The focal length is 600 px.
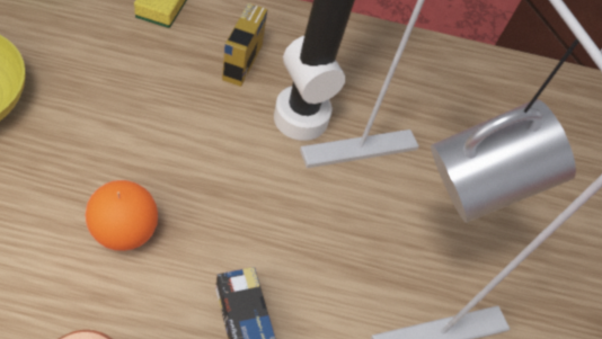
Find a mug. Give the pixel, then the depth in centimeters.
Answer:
(504,160), 53.3 centimeters

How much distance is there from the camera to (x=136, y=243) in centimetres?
65.5

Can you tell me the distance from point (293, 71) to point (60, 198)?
32.3 centimetres

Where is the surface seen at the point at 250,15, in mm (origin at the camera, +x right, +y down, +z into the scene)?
(-70, -211, 847)

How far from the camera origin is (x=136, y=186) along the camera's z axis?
66.2 cm

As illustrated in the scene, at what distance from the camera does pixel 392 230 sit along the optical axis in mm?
765

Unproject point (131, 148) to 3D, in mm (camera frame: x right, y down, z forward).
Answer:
(-219, -28, 771)

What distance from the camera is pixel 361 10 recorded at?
2056 mm

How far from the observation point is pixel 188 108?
82.4cm

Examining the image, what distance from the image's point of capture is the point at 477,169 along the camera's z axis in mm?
535

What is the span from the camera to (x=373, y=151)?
81.8cm

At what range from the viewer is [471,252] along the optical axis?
0.765 m
